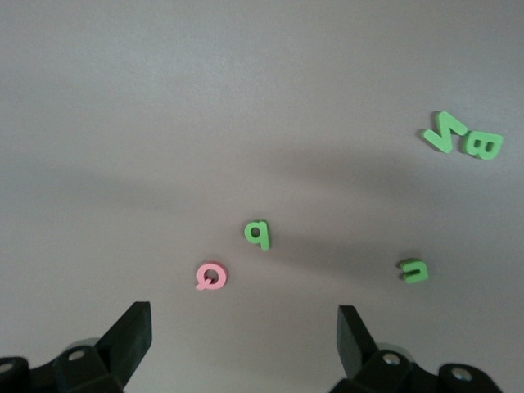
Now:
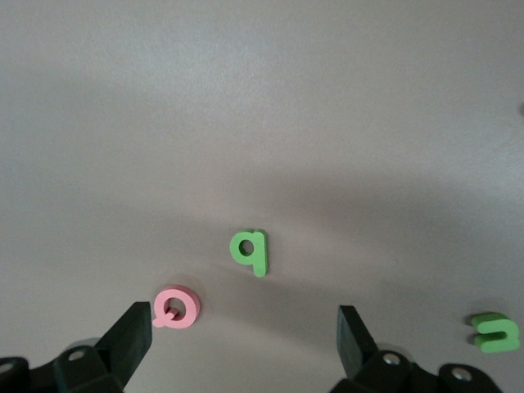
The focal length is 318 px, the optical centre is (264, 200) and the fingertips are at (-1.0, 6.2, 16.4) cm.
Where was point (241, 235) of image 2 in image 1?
[251, 224]
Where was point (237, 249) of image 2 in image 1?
[249, 233]
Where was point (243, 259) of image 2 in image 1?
[253, 239]
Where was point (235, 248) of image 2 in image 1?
[248, 233]
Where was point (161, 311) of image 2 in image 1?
[202, 279]
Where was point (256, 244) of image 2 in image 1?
[262, 230]
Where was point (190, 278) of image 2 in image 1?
[219, 255]
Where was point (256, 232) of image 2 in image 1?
[261, 222]
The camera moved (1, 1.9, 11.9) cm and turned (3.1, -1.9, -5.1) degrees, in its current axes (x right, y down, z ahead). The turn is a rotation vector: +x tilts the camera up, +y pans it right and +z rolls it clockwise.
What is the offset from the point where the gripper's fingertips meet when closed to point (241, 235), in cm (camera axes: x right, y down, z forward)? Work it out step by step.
In image 1: (251, 224)
Lens distortion: small
With the camera's turn undone = (251, 224) rotated by (-3.1, 1.9, 5.1) degrees = (259, 241)
Shift in x = 259 − 241 = 18 px
Pixels from centre = 259 − 264 = -5 px
Depth = (focal length × move right − pixels from centre × move ahead) / shift = (318 × 1 − (-5) × 11.9) / 18 = (318 − (-59.5)) / 18 = 377.5 / 18 = 21.0 cm
Right of the camera = (x − centre x) × depth / focal length = (241 − 264) × 21.0 / 318 = -1.5 cm
Down from the camera = (y − centre y) × depth / focal length = (235 − 200) × 21.0 / 318 = 2.3 cm
Offset = (right, down, depth) − fingertips = (-1.5, 2.3, 21.0) − (-1.0, 6.2, 16.4) = (-0.5, -3.9, 4.6) cm
Between the fingers? no
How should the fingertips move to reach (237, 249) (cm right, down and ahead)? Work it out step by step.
In image 1: (249, 233)
Lens distortion: small
With the camera's turn undone = (249, 233) rotated by (-3.1, 1.9, 5.1) degrees = (256, 249)
Shift in x = 256 − 237 = 19 px
Pixels from centre = 256 − 264 = -8 px
Depth = (focal length × move right − pixels from centre × move ahead) / shift = (318 × 1 − (-8) × 11.9) / 19 = (318 − (-95.2)) / 19 = 413.2 / 19 = 21.7 cm
Right of the camera = (x − centre x) × depth / focal length = (237 − 264) × 21.7 / 318 = -1.8 cm
Down from the camera = (y − centre y) × depth / focal length = (249 − 200) × 21.7 / 318 = 3.3 cm
Offset = (right, down, depth) − fingertips = (-1.8, 3.3, 21.7) − (-1.0, 6.2, 16.4) = (-0.8, -2.9, 5.3) cm
Between the fingers? no
